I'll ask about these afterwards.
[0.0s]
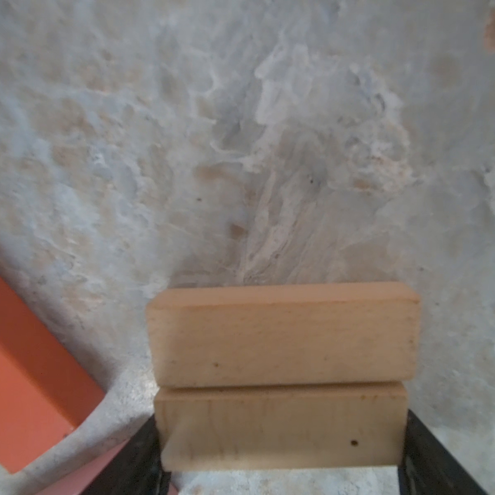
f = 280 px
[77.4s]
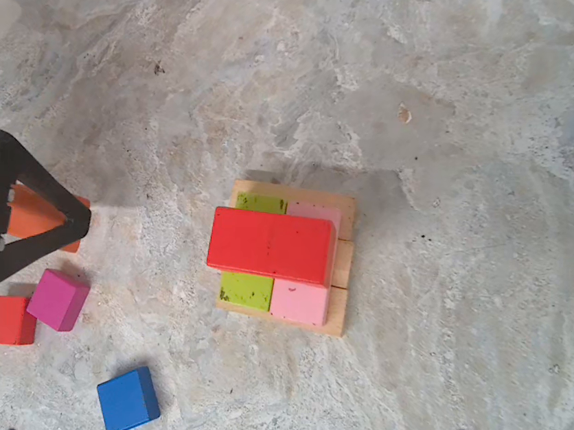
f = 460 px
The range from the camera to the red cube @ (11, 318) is 0.32 m.
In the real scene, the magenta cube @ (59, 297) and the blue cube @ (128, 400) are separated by 0.08 m, point to point.
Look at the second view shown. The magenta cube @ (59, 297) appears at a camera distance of 0.31 m.
